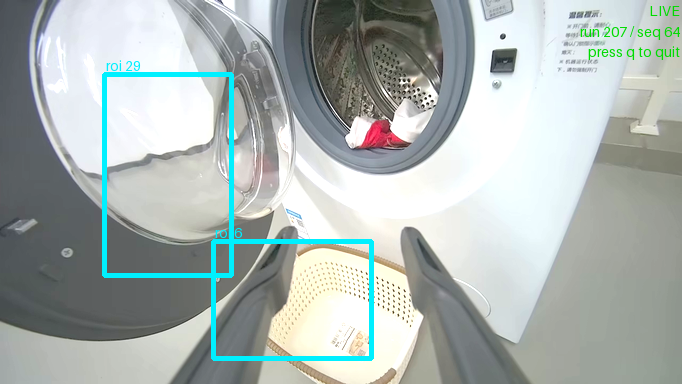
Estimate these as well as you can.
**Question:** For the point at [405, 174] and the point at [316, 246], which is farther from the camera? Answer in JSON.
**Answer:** {"estimate": "point at [316, 246]"}

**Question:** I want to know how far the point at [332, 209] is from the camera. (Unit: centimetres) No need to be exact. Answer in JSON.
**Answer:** {"estimate_cm": 58}

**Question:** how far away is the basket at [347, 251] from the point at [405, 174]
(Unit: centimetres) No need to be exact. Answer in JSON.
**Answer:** {"estimate_cm": 22}

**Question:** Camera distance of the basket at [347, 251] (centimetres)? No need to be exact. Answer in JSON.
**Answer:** {"estimate_cm": 55}

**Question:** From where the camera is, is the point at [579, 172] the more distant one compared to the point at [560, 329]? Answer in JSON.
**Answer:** {"estimate": false}

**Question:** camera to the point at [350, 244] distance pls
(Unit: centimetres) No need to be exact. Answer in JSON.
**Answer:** {"estimate_cm": 61}

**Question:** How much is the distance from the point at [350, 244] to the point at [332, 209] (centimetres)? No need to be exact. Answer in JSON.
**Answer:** {"estimate_cm": 10}

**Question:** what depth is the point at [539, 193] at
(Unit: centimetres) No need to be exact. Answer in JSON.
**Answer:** {"estimate_cm": 28}

